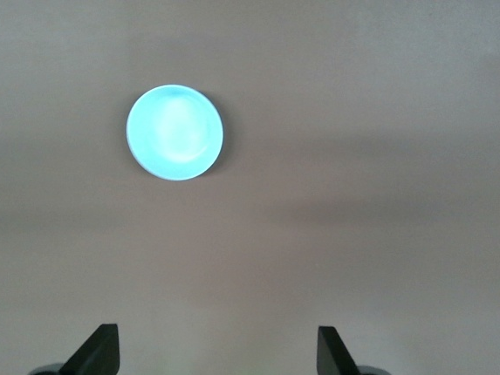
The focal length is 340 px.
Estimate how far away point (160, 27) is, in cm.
41.8
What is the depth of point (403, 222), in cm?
53.7
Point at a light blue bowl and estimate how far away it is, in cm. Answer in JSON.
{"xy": [174, 124], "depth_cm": 46.1}
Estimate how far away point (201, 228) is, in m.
0.522
